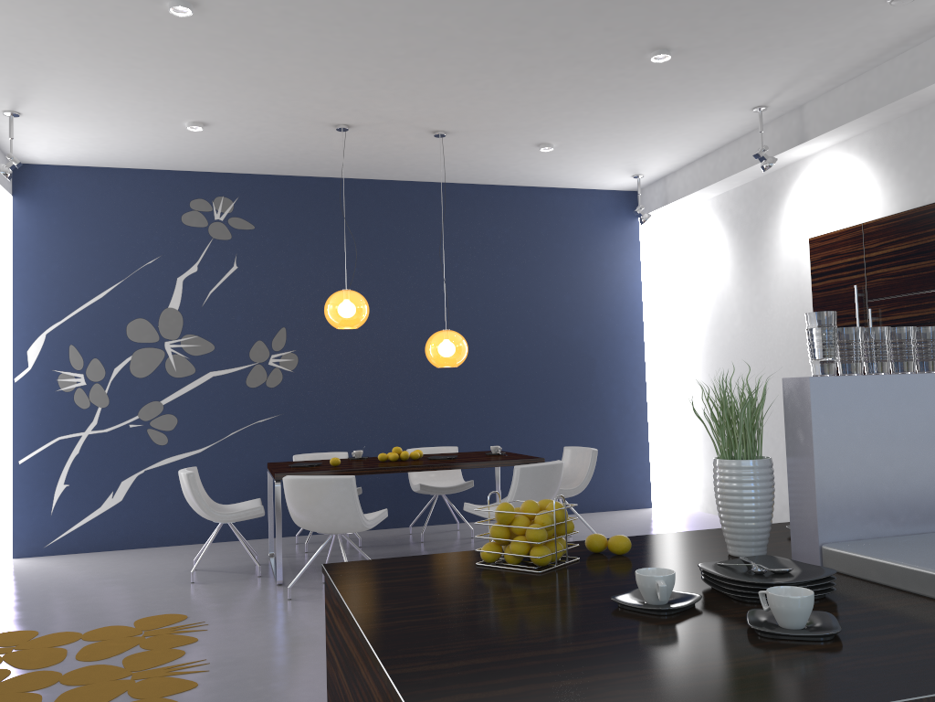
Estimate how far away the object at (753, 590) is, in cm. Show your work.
Endpoints: (707, 583), (835, 587)
Physical size ≈ 26.9 cm
Size in pixels = √((835 - 707)² + (587 - 583)²) = 128 px
Focal length ≈ 810 px
Depth = focal length · physical size / size in pixels = 810 · 26.9 / 128 = 170.2 cm
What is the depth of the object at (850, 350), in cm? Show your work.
Endpoints: (848, 326), (851, 375)
Physical size ≈ 12.0 cm
Size in pixels = √((851 - 848)² + (375 - 326)²) = 49 px
Depth = focal length · physical size / size in pixels = 810 · 12.0 / 49 = 198.4 cm
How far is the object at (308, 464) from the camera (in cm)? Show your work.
Endpoints: (290, 465), (322, 463)
Physical size ≈ 25.2 cm
Size in pixels = √((322 - 290)² + (465 - 463)²) = 32 px
Depth = focal length · physical size / size in pixels = 810 · 25.2 / 32 = 637.9 cm
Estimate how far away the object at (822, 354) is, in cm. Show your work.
Endpoints: (821, 326), (824, 375)
Physical size ≈ 12.1 cm
Size in pixels = √((824 - 821)² + (375 - 326)²) = 49 px
Depth = focal length · physical size / size in pixels = 810 · 12.1 / 49 = 200.0 cm
